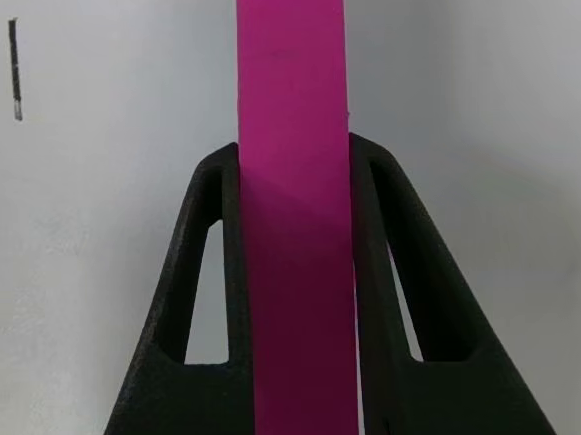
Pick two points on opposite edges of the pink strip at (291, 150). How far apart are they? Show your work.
Physical span ≈ 2.1 cm
Opposite edges: (238, 153), (349, 148)
Span in pixels = sqrt((349 - 238)^2 + (153 - 148)^2) = 111 px
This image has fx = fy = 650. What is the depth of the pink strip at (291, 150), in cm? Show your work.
Depth = focal length * physical span / span in pixels = 650 * 2.1 / 111 = 12.3 cm
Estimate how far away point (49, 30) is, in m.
0.158
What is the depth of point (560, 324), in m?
0.145
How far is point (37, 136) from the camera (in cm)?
15.5
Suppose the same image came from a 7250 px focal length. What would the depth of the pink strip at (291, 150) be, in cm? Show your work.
Depth = focal length * physical span / span in pixels = 7250 * 2.1 / 111 = 137.2 cm
